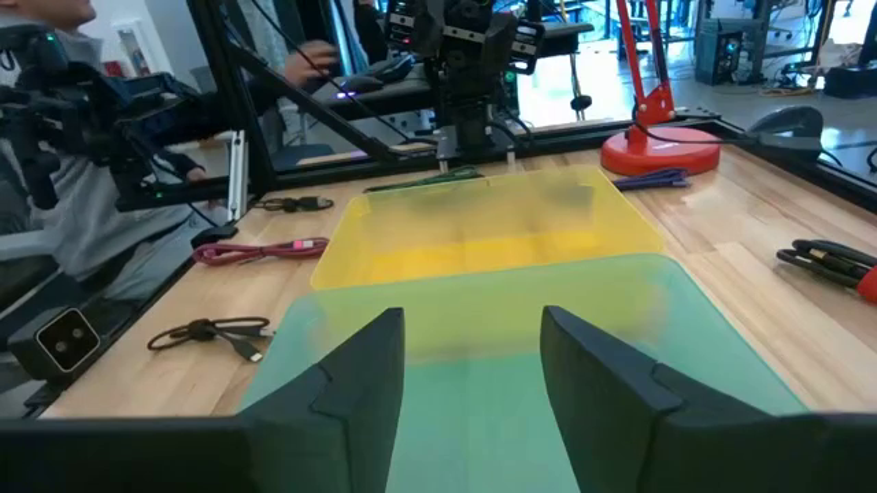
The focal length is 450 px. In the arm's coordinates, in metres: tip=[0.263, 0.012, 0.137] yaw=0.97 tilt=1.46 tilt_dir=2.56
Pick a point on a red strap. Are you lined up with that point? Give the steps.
Red strap: pixel (866, 288)
Where the gripper would land if lowered vertically: below the picture
Gap right in the picture: about 0.272 m
Gap up in the picture: about 0.176 m
Picture right, in the arm's axes = (cos(yaw), sin(yaw)) = (cos(0.97), sin(0.97)) = (0.565, 0.825)
Picture up, in the arm's axes = (-sin(yaw), cos(yaw)) = (-0.825, 0.565)
Move = gap right * picture right + gap up * picture up = 0.272 * (0.565, 0.825) + 0.176 * (-0.825, 0.565) = (0.008, 0.324) m
Goal = tip + move = (0.263, 0.012) + (0.008, 0.324) = (0.271, 0.336) m
Distance to move = sqrt(0.008^2 + 0.324^2) = 0.324 m
Lined up (within 0.02 m)? 0.324 >= 0.02, so no
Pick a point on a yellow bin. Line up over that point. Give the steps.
Yellow bin: pixel (550, 217)
Where the gripper would land if lowered vertically: below the picture
Gap right in the picture: about 0.090 m
Gap up in the picture: about 0.341 m
Picture right, in the arm's axes = (cos(yaw), sin(yaw)) = (cos(0.97), sin(0.97)) = (0.565, 0.825)
Picture up, in the arm's axes = (-sin(yaw), cos(yaw)) = (-0.825, 0.565)
Move = gap right * picture right + gap up * picture up = 0.090 * (0.565, 0.825) + 0.341 * (-0.825, 0.565) = (-0.230, 0.267) m
Goal = tip + move = (0.263, 0.012) + (-0.230, 0.267) = (0.033, 0.279) m
Distance to move = sqrt((-0.230)^2 + 0.267^2) = 0.352 m
Lined up before moving (within 0.02 m)? 0.352 >= 0.02, so no
